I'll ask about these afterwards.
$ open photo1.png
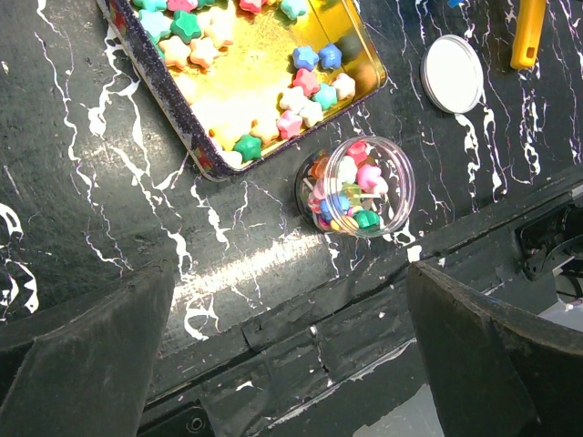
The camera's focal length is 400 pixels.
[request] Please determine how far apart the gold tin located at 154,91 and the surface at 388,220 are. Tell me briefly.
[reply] Close to 24.8 cm.
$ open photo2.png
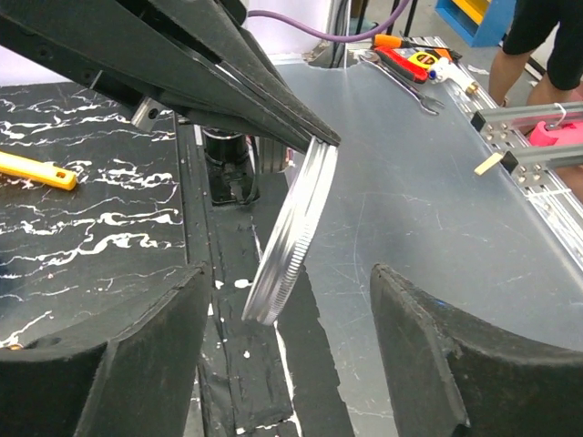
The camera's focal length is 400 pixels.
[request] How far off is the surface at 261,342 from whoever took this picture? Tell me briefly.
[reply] Maybe 45.4 cm.
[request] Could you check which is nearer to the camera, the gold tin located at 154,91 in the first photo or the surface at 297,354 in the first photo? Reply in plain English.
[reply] The gold tin located at 154,91 in the first photo, by the look of it.
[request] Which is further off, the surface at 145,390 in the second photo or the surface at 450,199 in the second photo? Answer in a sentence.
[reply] I'd go with the surface at 450,199 in the second photo.
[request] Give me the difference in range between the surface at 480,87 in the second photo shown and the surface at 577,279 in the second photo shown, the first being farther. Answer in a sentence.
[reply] It's 28.0 cm deeper.
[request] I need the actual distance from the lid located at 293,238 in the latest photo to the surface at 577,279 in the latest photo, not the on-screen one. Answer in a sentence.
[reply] They're about 57.3 cm apart.
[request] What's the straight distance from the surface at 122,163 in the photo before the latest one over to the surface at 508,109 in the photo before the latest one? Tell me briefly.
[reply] Somewhere around 44.8 cm.
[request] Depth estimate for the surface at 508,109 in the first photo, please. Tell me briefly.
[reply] Close to 48.3 cm.
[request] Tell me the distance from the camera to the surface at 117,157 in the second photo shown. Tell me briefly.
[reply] Around 61.4 cm.
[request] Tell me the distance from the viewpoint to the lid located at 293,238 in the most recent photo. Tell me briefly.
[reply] Roughly 13.8 cm from the viewpoint.
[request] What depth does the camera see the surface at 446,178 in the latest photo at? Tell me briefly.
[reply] Roughly 64.4 cm.
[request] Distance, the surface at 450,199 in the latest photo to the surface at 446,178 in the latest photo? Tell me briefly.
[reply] Straight line: 4.6 cm.
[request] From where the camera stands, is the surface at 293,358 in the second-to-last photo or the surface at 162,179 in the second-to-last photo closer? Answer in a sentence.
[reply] The surface at 162,179 in the second-to-last photo is closer to the camera.
